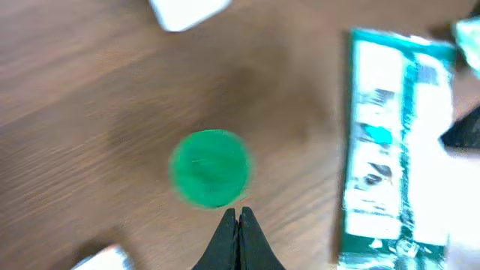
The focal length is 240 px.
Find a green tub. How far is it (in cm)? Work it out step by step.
Position in the image: (210, 169)
Opposite edges: (210, 129), (210, 208)
Apparent size = 208 − 129 = 79 px
Physical size ≈ 6.5 cm
Depth = focal length × physical size ÷ apparent size = 240 × 6.5 ÷ 79 = 19.7 cm
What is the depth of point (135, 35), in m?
0.30
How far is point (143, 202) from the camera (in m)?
0.27
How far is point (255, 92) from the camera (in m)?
0.30
